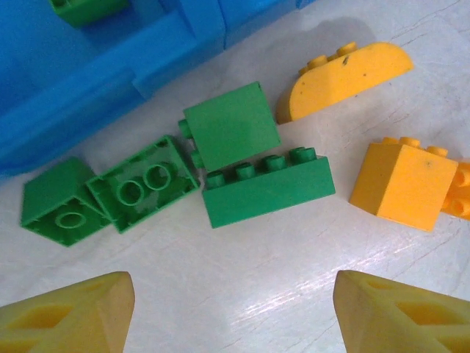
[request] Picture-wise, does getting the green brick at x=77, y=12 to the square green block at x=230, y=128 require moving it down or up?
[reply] Down
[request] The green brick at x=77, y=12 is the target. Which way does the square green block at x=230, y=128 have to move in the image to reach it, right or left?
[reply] Left
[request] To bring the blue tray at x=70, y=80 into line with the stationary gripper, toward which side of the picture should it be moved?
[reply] Right
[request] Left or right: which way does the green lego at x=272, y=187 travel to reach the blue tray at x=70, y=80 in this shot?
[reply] Left
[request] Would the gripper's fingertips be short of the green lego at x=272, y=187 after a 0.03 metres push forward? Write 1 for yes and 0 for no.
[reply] 1
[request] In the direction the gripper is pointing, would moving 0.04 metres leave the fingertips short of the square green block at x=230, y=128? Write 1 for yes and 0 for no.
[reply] 1
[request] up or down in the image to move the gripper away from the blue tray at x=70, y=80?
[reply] Down
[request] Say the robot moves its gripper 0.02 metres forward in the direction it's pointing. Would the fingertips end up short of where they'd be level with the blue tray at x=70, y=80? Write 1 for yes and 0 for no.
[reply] 1
